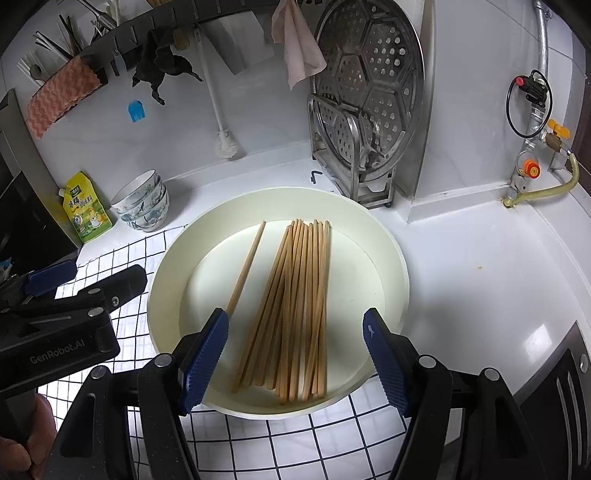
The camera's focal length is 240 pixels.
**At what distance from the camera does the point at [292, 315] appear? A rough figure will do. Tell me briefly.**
About 26 cm.

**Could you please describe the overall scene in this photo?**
A black gripper with blue pads reaches over a kitchen counter towards a large, pale round basin holding a bundle of wooden chopsticks, with one chopstick set apart from the rest. Behind it are a small stack of bowls, a yellow packet and a perforated metal disc standing in a rack. Utensils and cloths hang from a rail on the wall above.

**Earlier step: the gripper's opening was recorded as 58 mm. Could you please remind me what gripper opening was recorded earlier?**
The recorded gripper opening was 58 mm.

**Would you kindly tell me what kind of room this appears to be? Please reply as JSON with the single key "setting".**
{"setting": "kitchen"}

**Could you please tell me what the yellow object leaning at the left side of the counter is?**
It is a yellow packet with printing on it.

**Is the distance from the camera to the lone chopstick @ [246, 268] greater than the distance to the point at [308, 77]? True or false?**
false

